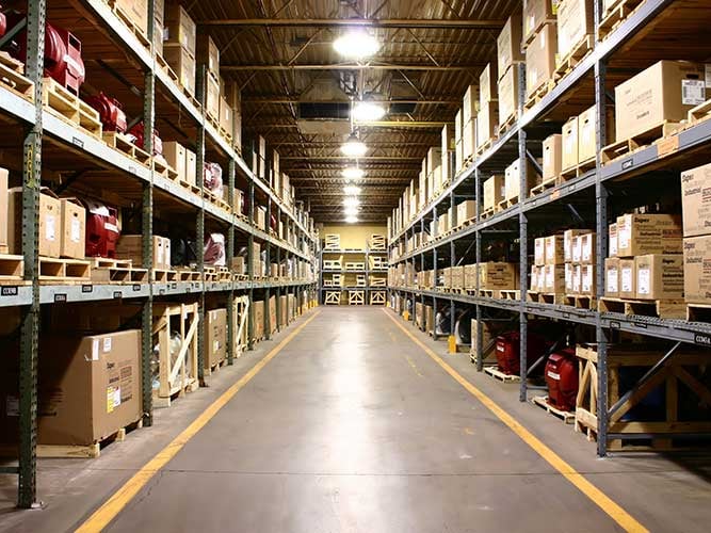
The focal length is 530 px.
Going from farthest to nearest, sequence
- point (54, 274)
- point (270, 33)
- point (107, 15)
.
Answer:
point (270, 33)
point (107, 15)
point (54, 274)

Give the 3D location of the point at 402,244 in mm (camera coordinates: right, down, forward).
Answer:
(2131, -996, 24207)

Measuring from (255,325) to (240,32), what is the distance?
6.49 meters

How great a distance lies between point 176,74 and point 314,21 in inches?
143

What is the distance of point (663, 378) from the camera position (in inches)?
192

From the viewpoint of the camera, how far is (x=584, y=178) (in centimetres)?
512

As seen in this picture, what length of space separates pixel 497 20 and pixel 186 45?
224 inches

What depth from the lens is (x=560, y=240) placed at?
6.10 metres

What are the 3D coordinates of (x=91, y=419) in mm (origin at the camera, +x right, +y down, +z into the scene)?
(-2308, 1335, 4602)

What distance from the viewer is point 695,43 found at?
4.67 meters

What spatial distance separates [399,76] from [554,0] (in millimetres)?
7686

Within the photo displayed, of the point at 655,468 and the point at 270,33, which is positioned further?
the point at 270,33

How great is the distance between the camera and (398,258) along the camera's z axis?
2485 cm

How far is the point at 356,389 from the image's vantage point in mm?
7556

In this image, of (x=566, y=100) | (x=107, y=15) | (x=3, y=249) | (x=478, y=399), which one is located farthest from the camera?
(x=478, y=399)

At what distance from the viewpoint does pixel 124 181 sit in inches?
257

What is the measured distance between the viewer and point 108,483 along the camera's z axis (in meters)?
4.02

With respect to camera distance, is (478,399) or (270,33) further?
(270,33)

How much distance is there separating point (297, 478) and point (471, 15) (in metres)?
9.03

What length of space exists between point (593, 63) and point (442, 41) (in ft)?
22.4

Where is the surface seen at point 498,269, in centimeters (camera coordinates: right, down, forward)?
(234, 4, 875)

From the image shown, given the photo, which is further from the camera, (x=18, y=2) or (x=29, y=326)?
(x=18, y=2)

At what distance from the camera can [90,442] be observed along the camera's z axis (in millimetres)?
4598
